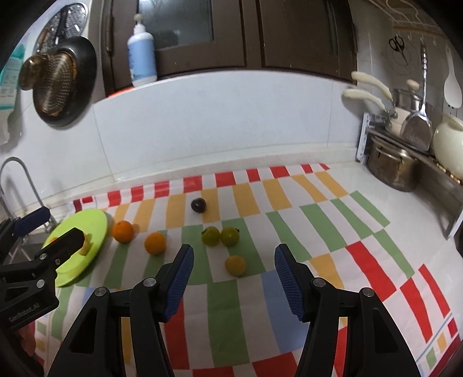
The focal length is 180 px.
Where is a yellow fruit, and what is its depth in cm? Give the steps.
Pixel: (234, 264)
Edges: (224, 266), (246, 266)
Apparent size = 246 − 224 = 22 px
Real size ≈ 2.6 cm
Distance from the camera = focal length × real size ÷ apparent size = 180 × 2.6 ÷ 22 = 21.3 cm
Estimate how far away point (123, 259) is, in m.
0.239
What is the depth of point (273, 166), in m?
0.433
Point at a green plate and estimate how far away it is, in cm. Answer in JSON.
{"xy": [95, 220], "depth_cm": 29.9}
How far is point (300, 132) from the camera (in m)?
0.416
